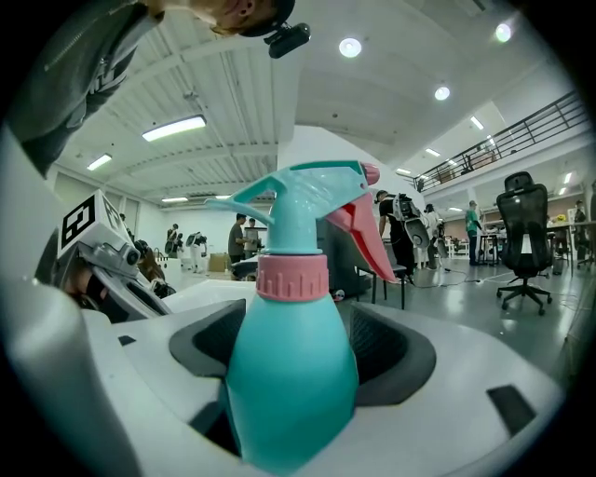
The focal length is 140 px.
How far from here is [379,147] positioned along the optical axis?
17.285 feet

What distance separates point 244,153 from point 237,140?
0.926 ft

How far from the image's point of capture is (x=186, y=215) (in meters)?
4.53

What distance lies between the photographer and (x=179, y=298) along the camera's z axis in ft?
1.03

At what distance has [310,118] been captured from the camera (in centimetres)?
428.1

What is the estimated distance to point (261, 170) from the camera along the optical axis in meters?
3.39

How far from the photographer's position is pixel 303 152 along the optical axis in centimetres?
249.0

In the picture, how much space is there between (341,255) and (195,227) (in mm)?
5347

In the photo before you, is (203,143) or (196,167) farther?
(196,167)

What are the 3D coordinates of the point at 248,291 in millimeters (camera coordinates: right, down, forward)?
(-174, 187, 447)

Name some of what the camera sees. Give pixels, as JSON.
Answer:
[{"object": "teal spray bottle", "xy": [291, 368]}]

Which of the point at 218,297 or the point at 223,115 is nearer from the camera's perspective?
the point at 218,297

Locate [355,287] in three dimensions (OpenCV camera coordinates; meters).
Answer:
(0.648, 0.591, 1.510)

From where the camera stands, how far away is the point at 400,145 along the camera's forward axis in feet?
15.27

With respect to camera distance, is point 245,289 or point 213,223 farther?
point 213,223

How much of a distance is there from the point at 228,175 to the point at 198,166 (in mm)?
841

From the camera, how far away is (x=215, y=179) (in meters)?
3.63

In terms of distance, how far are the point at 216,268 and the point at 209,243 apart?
3.115ft
